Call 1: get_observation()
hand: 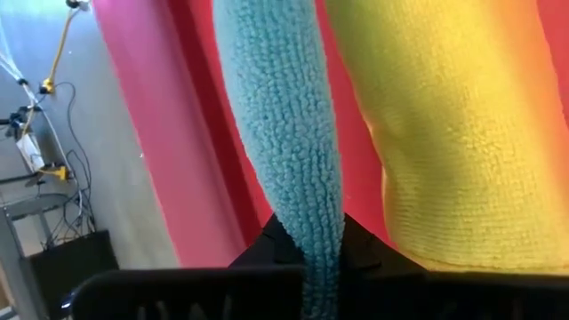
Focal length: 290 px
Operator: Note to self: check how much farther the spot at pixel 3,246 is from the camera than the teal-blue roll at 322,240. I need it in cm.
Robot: 202.6
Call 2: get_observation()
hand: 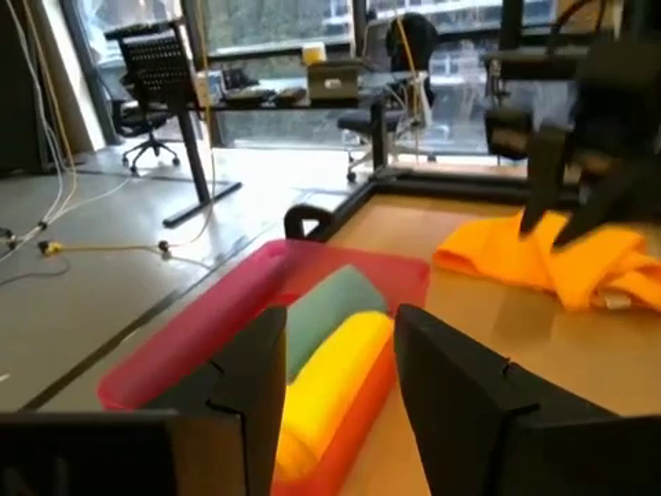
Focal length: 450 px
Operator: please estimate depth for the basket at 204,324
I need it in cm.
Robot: 42.1
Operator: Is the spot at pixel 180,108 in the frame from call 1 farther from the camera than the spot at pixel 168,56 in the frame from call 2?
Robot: No
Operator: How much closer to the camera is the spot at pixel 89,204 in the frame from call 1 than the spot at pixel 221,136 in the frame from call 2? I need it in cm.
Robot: 187.5
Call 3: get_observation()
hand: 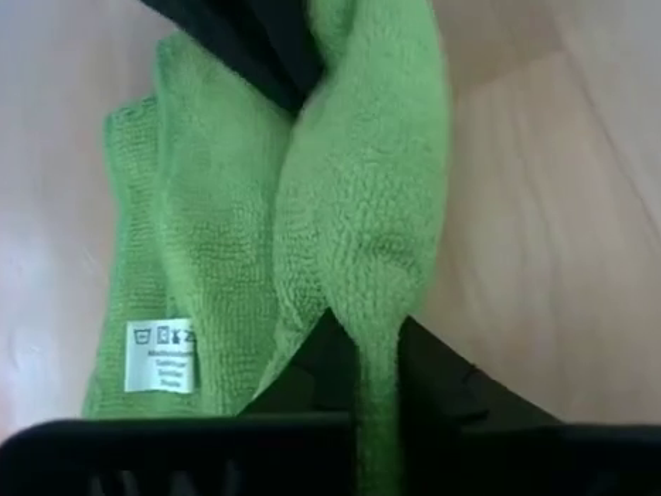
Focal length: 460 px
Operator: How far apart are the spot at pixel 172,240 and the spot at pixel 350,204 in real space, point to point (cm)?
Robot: 6.1
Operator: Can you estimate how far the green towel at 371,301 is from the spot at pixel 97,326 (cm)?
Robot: 12.1
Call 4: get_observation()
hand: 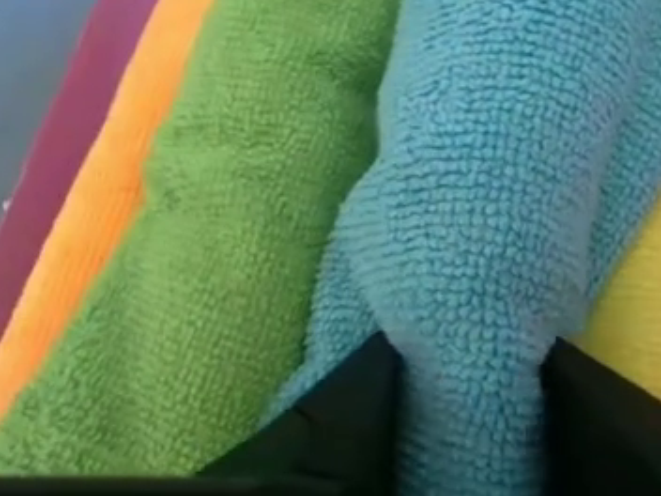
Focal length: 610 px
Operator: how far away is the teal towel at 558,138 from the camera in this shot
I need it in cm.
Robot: 9.3
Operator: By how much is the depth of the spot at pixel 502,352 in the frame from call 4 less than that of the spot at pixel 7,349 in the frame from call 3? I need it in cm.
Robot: 9.9
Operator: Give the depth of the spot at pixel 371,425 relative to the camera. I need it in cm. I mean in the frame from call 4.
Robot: 7.0
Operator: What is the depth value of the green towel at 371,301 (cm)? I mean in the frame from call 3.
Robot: 9.4
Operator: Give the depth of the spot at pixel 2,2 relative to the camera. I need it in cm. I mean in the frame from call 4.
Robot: 231.6
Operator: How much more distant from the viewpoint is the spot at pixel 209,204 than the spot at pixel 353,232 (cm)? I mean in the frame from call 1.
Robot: 10.0
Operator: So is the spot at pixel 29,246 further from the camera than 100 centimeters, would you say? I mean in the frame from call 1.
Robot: Yes
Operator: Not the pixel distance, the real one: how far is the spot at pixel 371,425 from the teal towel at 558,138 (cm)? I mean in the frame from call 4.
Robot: 5.4
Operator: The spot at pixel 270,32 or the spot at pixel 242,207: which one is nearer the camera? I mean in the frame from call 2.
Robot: spot at pixel 242,207
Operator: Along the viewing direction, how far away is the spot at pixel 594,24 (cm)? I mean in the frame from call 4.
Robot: 9.6
